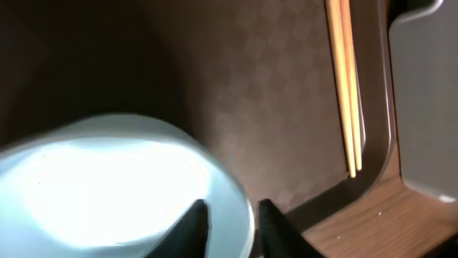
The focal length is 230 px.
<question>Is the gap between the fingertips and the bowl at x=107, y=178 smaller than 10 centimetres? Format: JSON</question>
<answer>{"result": true}</answer>
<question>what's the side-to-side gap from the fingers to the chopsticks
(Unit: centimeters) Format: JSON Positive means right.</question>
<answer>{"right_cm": 8.3}</answer>
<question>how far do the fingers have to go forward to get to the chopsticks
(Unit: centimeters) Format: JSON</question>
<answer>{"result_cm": 9.8}</answer>
